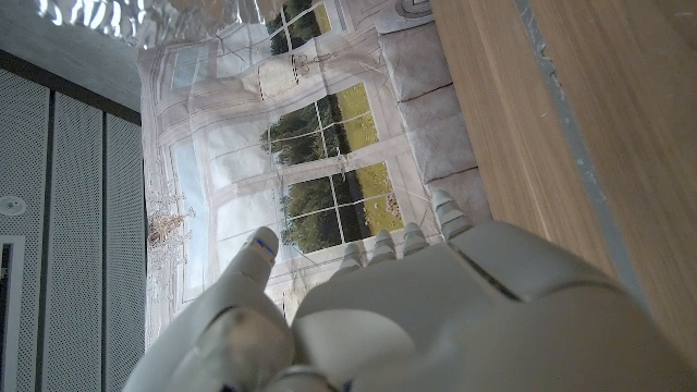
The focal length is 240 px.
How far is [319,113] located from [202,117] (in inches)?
12.65

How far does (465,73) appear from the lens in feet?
1.447

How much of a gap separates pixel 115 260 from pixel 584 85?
1549mm

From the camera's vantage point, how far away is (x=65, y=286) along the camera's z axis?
0.964 metres

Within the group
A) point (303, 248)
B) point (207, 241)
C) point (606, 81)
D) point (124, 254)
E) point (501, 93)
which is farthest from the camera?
point (124, 254)

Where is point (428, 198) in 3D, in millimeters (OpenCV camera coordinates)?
(171, -7, 487)

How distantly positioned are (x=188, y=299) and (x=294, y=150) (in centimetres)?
40.2

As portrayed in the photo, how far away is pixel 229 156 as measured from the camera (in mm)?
584

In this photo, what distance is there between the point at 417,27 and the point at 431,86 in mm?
152

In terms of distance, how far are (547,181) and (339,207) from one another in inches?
13.27

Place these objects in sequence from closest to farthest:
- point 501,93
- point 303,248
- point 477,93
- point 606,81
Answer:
point 606,81, point 501,93, point 477,93, point 303,248

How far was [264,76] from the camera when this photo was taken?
0.668 m

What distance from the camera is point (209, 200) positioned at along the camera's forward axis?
1.918 ft

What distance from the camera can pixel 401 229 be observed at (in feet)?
1.569

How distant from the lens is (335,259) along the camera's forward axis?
47.7 centimetres

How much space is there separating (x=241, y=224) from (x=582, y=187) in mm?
543

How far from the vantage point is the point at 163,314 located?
598 millimetres

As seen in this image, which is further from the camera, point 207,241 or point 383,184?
point 207,241

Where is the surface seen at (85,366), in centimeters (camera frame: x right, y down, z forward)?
(-100.2, 58.6, 94.4)

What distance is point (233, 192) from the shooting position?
0.552 metres

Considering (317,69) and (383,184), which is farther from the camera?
(317,69)

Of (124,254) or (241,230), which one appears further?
(124,254)

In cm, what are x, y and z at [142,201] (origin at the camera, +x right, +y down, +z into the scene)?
(-101.5, -0.3, 122.4)
